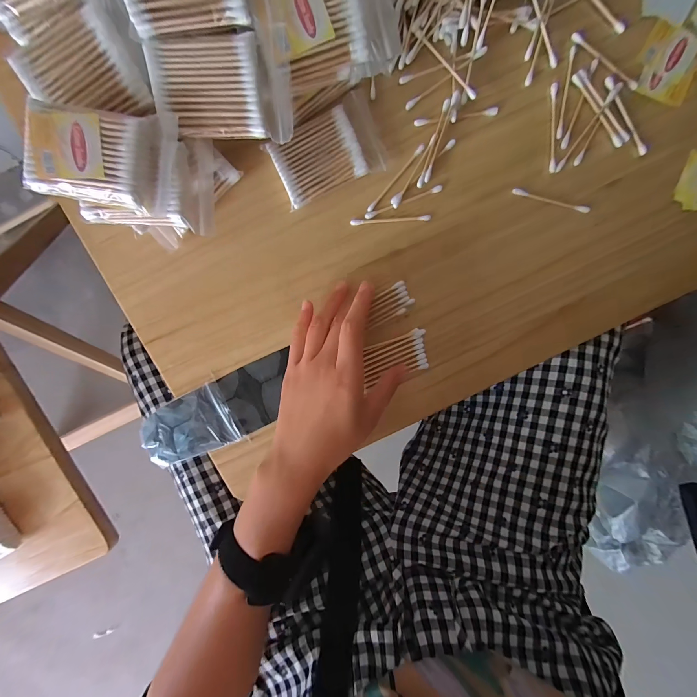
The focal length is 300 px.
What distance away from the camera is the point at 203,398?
11.40 inches

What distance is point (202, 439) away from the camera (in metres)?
0.296

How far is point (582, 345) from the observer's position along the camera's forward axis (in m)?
0.300

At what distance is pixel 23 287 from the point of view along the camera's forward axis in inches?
29.56

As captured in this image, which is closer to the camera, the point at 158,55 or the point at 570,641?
the point at 158,55

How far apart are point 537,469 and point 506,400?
7.4 cm

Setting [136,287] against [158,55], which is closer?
[158,55]

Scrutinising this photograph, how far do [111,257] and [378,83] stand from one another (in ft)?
0.916

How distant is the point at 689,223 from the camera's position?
0.929ft

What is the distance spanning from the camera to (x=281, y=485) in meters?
0.225

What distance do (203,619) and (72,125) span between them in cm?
34.9

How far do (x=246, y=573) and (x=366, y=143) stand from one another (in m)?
0.352

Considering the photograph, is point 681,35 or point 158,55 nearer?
point 158,55

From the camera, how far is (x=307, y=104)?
0.249 metres

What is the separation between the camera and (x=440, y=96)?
254mm

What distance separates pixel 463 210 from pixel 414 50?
132 millimetres

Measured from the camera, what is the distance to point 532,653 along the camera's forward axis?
0.248m

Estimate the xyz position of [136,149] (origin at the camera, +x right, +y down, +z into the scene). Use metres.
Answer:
(-0.136, -0.127, 0.192)

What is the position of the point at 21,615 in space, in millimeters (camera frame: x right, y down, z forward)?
(-1002, 818, 920)

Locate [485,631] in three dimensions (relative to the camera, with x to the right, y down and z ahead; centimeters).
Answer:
(11.3, 23.4, 24.8)

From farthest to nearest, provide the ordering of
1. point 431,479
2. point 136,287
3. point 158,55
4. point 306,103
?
point 431,479, point 136,287, point 306,103, point 158,55

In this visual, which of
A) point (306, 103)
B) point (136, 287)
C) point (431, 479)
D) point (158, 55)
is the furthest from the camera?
point (431, 479)

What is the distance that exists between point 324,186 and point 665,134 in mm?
310
